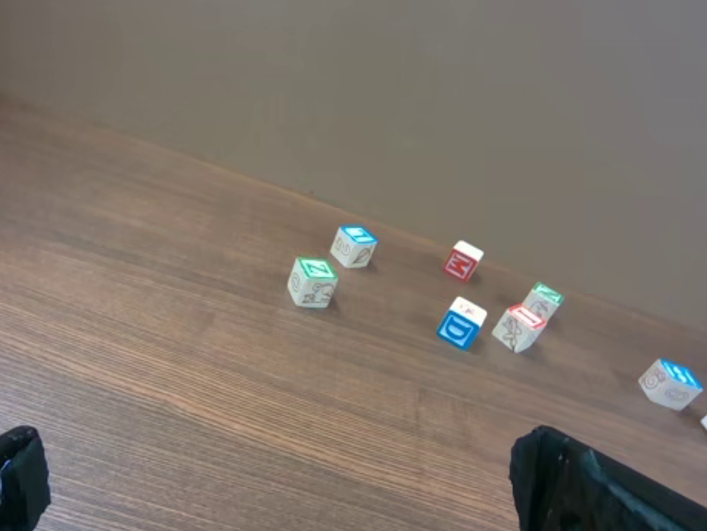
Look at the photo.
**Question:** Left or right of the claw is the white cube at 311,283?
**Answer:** right

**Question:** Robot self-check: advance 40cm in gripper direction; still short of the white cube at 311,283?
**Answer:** Nope

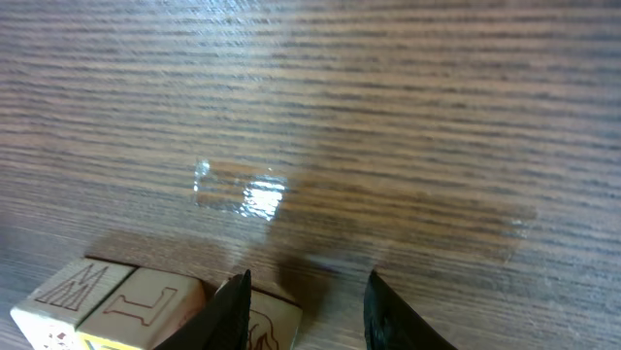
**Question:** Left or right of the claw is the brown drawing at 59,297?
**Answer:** left

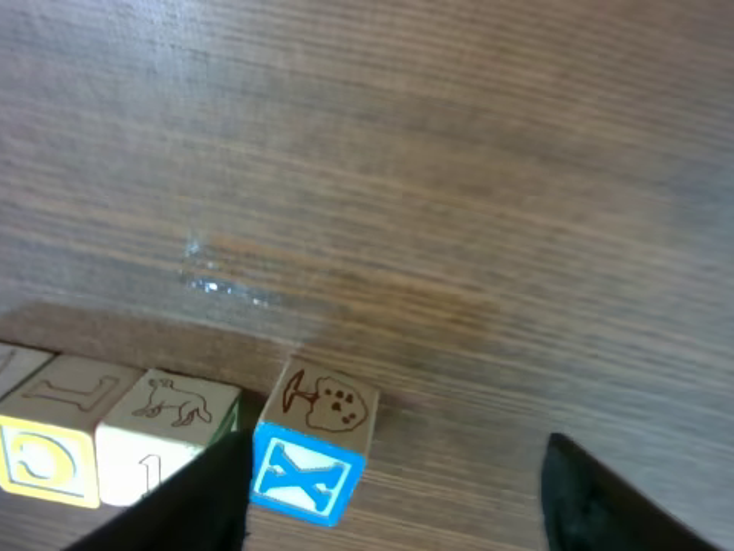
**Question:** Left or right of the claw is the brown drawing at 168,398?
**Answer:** left

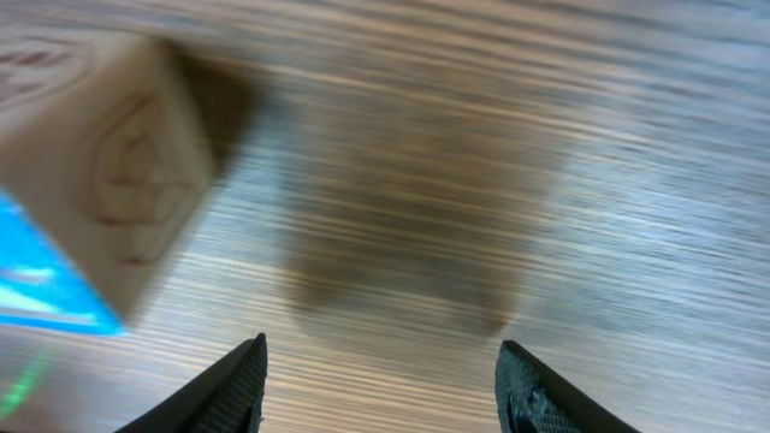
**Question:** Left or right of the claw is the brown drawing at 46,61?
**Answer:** left

